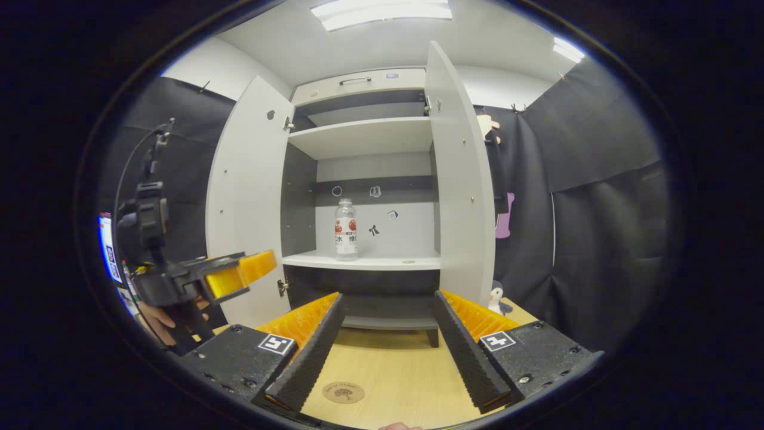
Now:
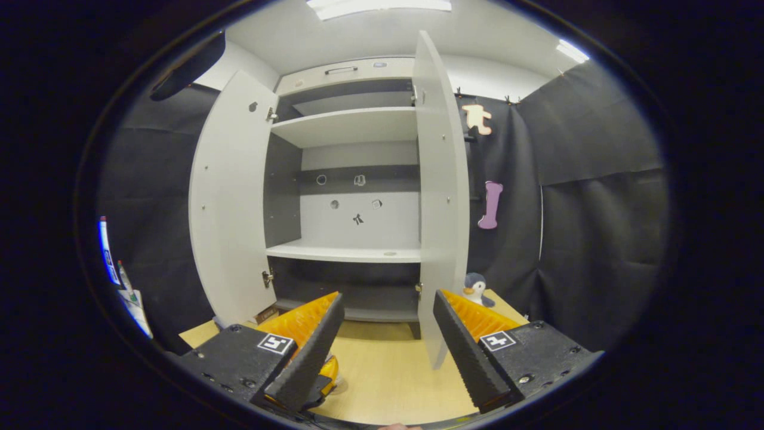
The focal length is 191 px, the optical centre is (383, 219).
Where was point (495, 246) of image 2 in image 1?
[509, 255]
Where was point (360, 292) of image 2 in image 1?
[378, 301]
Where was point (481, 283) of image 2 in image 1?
[498, 289]
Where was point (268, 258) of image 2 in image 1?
[284, 267]
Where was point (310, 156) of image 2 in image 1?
[325, 167]
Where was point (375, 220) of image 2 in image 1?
[391, 231]
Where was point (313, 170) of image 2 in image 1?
[328, 181]
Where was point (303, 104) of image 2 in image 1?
[318, 114]
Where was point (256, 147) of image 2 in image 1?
[274, 154]
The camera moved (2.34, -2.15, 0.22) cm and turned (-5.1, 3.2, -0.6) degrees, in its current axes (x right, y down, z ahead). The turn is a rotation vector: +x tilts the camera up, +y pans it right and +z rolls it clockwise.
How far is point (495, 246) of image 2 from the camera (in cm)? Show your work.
Same point in image 1: (509, 255)
Lens distortion: too large to triangulate
Estimated depth ≈ 99.5 cm
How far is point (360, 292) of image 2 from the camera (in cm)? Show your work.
Same point in image 1: (378, 301)
Lens distortion: too large to triangulate
Estimated depth ≈ 70.7 cm
